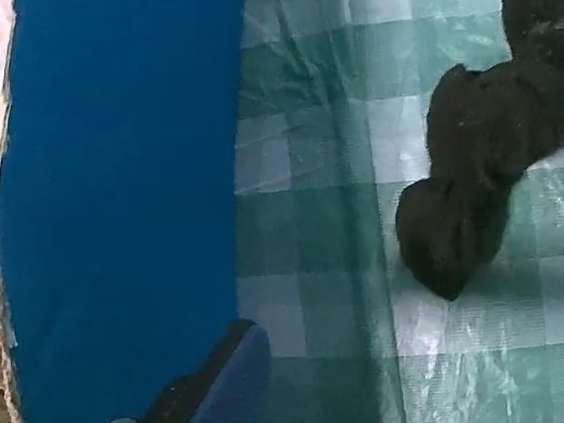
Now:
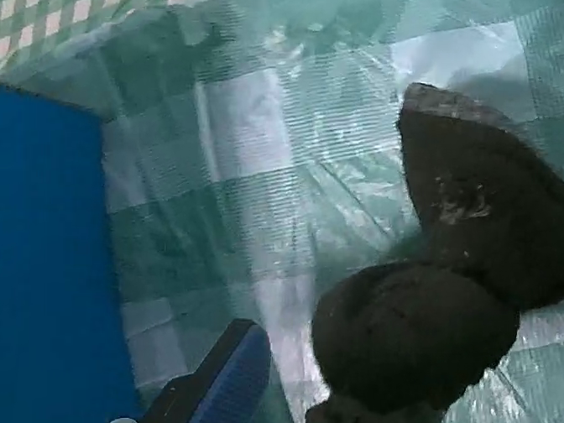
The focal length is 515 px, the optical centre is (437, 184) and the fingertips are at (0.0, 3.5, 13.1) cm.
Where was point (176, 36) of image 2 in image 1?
out of view
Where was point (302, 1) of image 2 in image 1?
out of view
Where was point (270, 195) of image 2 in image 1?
[392, 37]
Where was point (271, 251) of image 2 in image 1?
[387, 77]
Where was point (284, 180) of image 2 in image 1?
[404, 28]
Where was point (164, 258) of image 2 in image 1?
[290, 83]
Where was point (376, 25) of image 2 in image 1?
out of view
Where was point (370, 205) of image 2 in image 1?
[469, 49]
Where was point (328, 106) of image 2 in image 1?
out of view
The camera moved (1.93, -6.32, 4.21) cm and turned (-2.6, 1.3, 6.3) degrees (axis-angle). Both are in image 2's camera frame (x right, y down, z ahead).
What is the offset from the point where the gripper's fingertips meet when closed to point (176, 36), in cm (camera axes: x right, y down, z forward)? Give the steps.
Same point in image 1: out of view, so can't triangulate
Depth: about 14.2 cm
Right of the camera: about -8.2 cm
Down from the camera: about -4.7 cm
Offset = (right, down, depth) - fingertips = (-8.2, -4.7, 14.2) - (0.0, 3.5, 13.1) = (-8.2, -8.2, 1.1) cm
Between the fingers? no
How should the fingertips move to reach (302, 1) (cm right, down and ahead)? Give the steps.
Same point in image 1: out of view, so can't triangulate
Depth: about 14.0 cm
Right of the camera: about -3.9 cm
Down from the camera: about -5.4 cm
Offset = (right, down, depth) - fingertips = (-3.9, -5.4, 14.0) - (0.0, 3.5, 13.1) = (-3.9, -8.9, 0.9) cm
Between the fingers? no
